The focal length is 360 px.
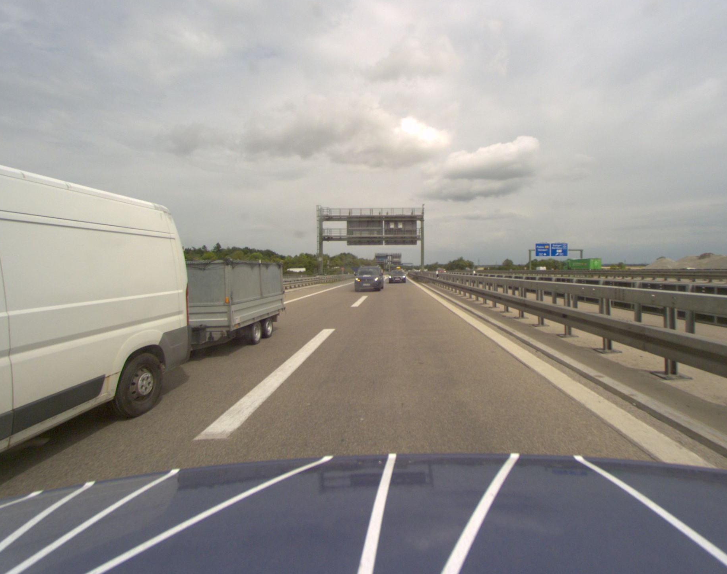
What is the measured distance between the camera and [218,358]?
7.42 meters

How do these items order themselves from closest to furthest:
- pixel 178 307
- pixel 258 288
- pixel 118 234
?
pixel 118 234
pixel 178 307
pixel 258 288

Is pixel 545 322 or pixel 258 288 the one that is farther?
pixel 258 288

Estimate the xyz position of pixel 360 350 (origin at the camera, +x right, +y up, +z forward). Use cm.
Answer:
(-1, -129, 755)

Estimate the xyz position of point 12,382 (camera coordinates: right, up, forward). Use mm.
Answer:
(-2525, -689, 2891)

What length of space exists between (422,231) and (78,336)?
4992 centimetres

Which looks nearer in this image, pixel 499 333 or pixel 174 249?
pixel 174 249

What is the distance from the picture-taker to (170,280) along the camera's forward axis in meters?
4.78

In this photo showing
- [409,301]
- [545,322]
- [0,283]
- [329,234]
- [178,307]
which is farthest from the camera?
[329,234]

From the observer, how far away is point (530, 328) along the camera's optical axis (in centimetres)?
865

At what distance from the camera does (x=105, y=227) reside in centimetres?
389

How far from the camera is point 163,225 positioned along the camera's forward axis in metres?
4.83

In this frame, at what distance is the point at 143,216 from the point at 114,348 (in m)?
1.62

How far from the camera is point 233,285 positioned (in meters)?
6.50

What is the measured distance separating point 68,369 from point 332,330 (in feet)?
23.1

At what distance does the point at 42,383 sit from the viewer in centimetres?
310

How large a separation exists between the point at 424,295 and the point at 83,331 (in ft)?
62.3

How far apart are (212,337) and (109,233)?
3.10 metres

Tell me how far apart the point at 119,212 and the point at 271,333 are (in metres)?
5.14

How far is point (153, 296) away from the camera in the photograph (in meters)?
4.44

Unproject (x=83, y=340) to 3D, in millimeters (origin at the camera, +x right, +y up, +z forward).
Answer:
(-2474, -472, 3487)

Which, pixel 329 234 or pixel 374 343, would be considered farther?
pixel 329 234

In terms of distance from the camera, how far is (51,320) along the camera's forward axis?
3198 millimetres
